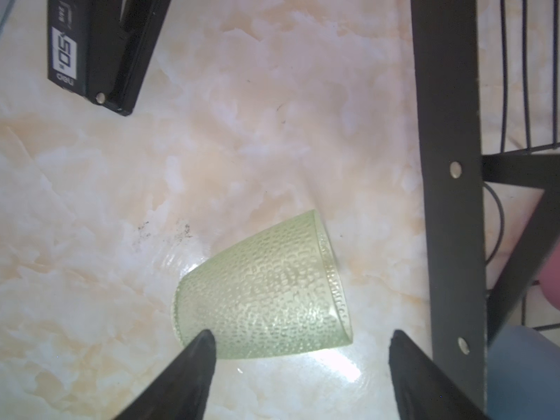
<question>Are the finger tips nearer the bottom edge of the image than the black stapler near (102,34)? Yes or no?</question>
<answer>Yes</answer>
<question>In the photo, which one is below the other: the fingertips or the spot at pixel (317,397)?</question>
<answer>The spot at pixel (317,397)</answer>
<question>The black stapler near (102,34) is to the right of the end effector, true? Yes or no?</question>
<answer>No</answer>
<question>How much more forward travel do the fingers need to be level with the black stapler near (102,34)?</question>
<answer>0.098 m</answer>
